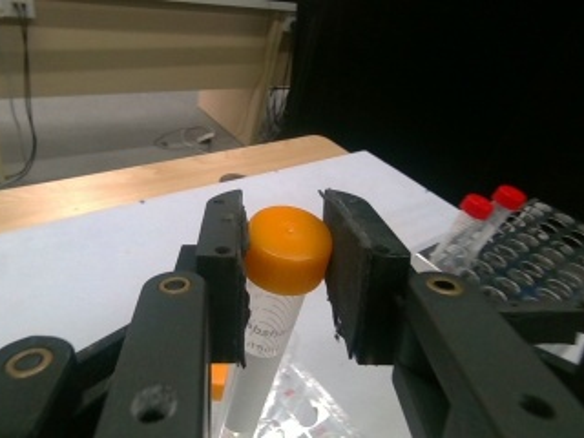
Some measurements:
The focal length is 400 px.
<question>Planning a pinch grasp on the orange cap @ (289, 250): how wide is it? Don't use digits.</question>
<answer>Two centimetres.</answer>
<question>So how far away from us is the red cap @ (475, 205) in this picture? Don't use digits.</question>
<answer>Thirty centimetres.</answer>
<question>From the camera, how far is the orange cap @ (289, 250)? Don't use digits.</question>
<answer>Ten centimetres.</answer>
